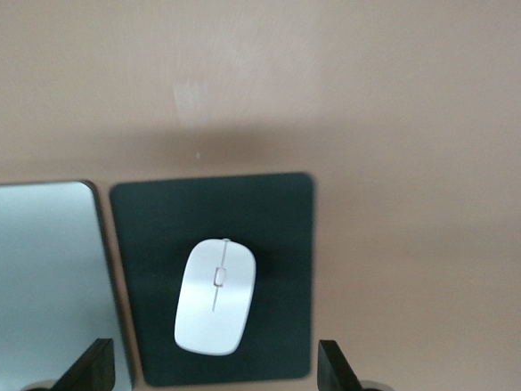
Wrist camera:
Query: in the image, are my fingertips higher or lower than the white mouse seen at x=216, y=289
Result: Lower.
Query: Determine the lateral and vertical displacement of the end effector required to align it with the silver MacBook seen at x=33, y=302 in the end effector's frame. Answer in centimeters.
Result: Left: 16.4 cm / down: 2.1 cm.
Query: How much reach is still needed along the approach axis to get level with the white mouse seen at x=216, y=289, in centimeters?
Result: About 12.1 cm.
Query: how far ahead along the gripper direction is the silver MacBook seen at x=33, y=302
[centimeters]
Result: About 12.4 cm.
